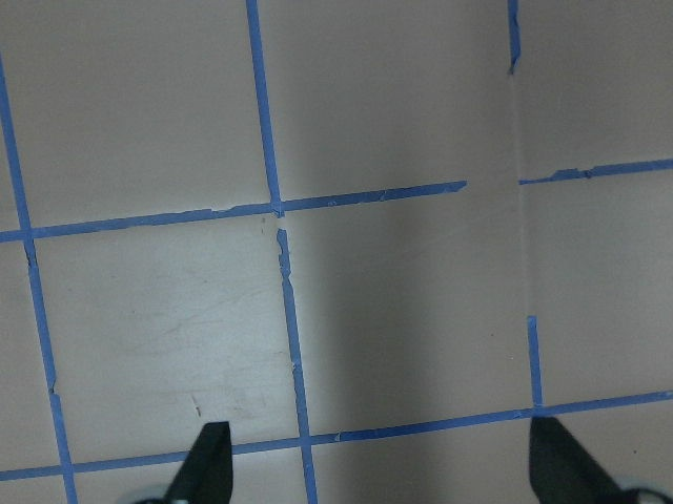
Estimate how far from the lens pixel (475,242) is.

481 mm

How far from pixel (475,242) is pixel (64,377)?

426 mm

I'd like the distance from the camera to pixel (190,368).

482 mm

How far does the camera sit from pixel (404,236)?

477 mm

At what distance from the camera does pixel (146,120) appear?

456 mm

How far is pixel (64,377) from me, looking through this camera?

478 mm

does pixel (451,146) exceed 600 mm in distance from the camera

No

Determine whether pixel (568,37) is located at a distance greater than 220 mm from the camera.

Yes

